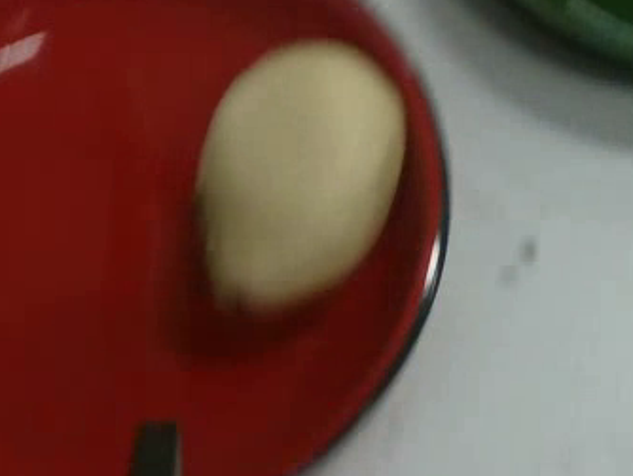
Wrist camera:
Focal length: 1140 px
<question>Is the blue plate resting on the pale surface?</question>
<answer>The plate is red, not blue.</answer>
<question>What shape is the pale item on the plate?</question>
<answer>It is a rounded oval that narrows a little toward one end.</answer>
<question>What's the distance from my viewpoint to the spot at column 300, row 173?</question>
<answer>roughly 382 millimetres</answer>
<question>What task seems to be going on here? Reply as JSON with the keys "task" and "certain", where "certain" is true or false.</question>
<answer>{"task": "picking up or placing a pale oval item on a plate", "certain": false}</answer>
